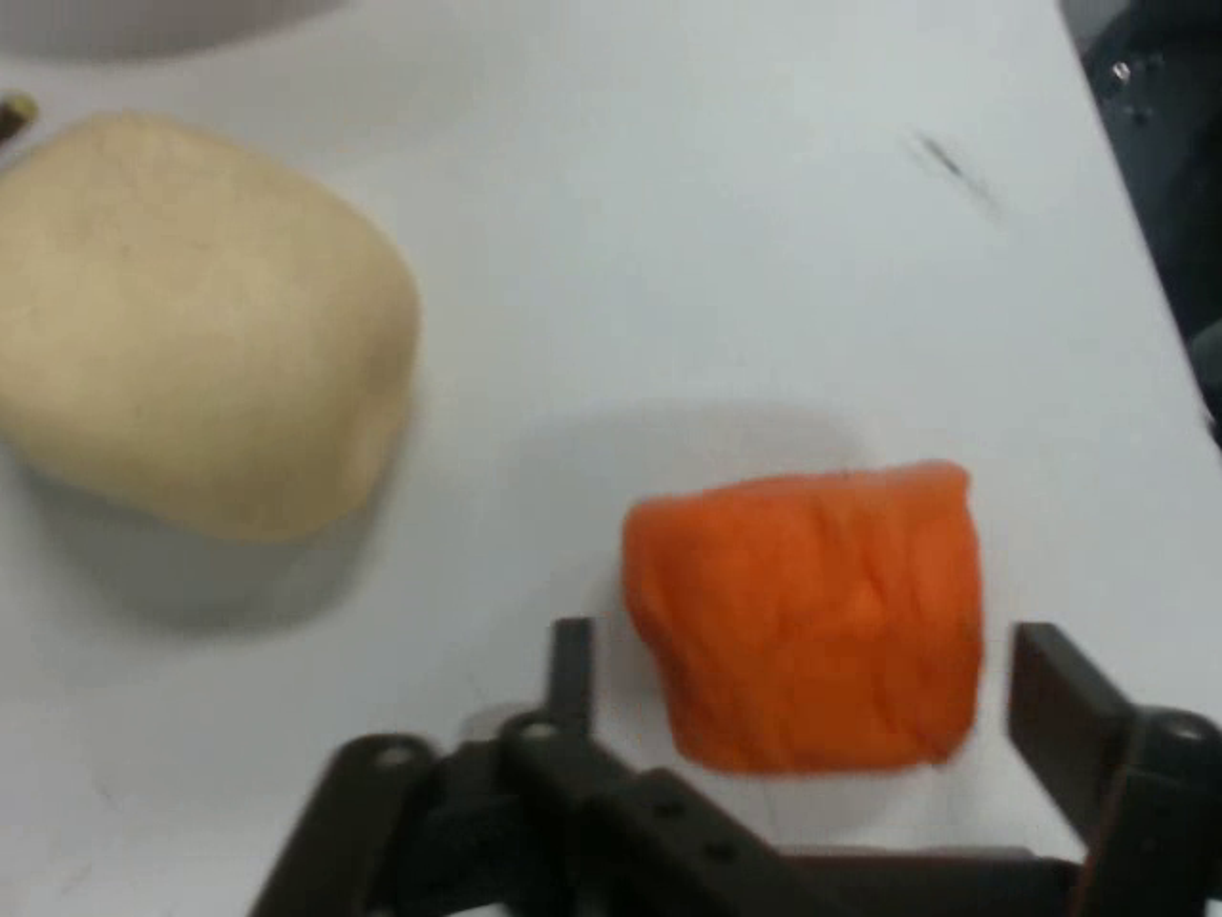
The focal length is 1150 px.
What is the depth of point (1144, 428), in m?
0.240
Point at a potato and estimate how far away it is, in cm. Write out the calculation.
Position in the image: (193, 323)
Edges: (128, 508), (258, 153)
Size in pixels = √((258 − 128)² + (508 − 153)²) = 378 px
Physical size ≈ 6.7 cm
Distance from the camera = focal length × physical size / size in pixels = 1150 × 6.7 / 378 = 20.4 cm
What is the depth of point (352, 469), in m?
0.207
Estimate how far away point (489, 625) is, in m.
0.243
